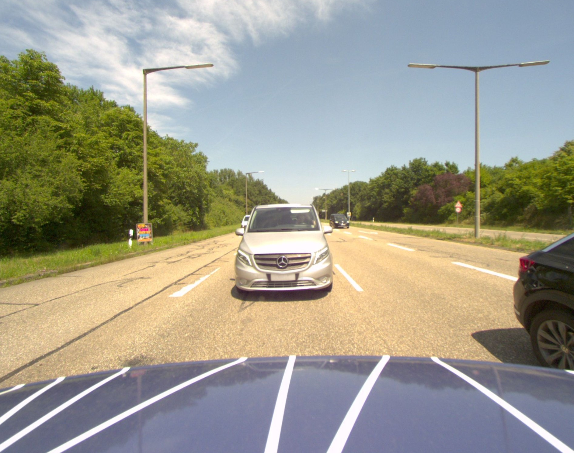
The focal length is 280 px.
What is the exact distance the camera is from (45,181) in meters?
11.0

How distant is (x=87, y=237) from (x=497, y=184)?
4659 cm

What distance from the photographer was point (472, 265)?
28.5 ft

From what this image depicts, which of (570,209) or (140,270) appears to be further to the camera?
(570,209)

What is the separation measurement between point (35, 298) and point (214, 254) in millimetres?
6822

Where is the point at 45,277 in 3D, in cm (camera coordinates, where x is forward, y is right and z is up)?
(775, -656, -138)

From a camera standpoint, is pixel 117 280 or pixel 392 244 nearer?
pixel 117 280

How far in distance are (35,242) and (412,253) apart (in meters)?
17.6

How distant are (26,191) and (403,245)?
16559 mm

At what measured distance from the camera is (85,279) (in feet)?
26.0

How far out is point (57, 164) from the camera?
492 inches

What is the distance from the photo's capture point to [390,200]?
61.3 metres

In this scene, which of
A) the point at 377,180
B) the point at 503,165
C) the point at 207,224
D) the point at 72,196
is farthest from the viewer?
the point at 377,180

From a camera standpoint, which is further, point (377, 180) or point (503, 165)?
point (377, 180)

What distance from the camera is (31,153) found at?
1154 centimetres

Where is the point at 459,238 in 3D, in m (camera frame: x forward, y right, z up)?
(14.48, 9.15, -0.65)

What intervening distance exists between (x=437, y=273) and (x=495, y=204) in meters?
33.9

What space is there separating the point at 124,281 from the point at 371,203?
7212 centimetres

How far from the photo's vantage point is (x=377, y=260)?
9.93 metres

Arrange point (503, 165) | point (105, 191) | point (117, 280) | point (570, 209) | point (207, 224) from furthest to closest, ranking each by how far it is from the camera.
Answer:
point (503, 165)
point (207, 224)
point (570, 209)
point (105, 191)
point (117, 280)

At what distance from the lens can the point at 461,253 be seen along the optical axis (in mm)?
11007

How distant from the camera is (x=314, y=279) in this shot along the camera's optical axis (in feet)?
15.9

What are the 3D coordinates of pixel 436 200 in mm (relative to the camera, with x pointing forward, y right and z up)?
(45082, 24879, 4310)
